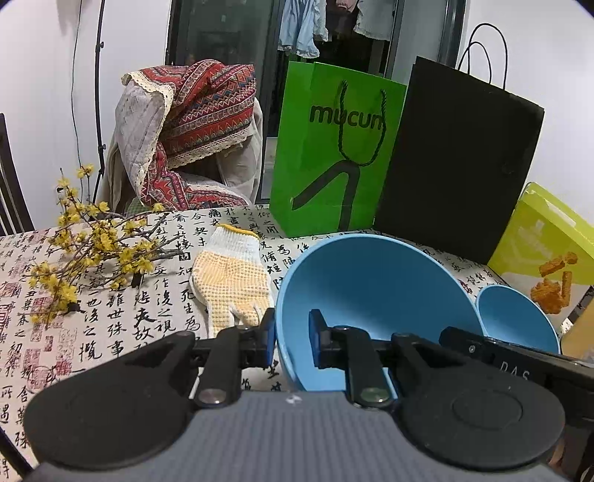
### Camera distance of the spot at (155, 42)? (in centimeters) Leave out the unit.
113.5

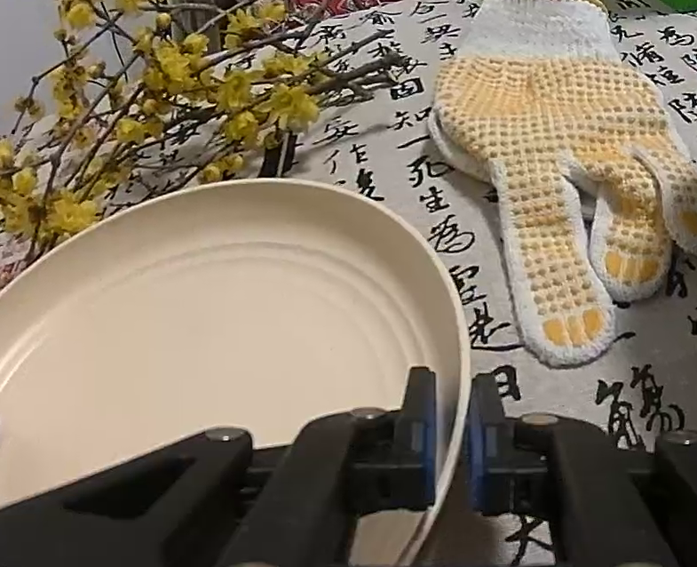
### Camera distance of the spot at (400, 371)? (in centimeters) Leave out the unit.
17.9

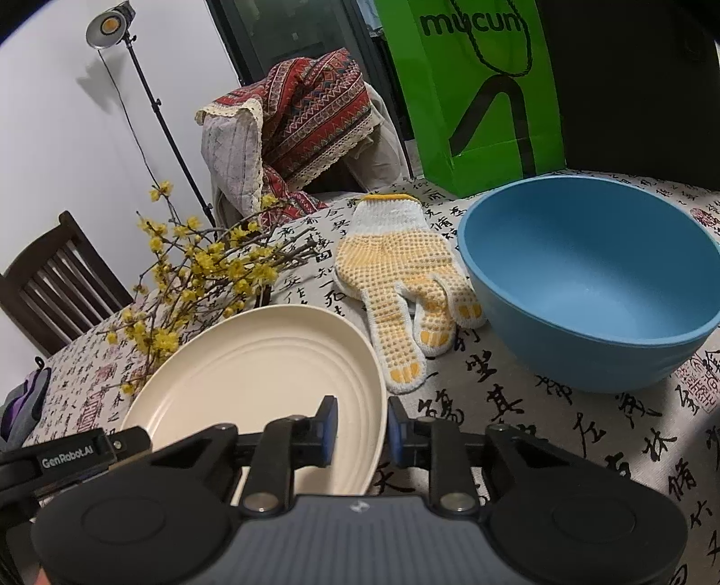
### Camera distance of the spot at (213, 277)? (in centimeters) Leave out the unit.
31.4

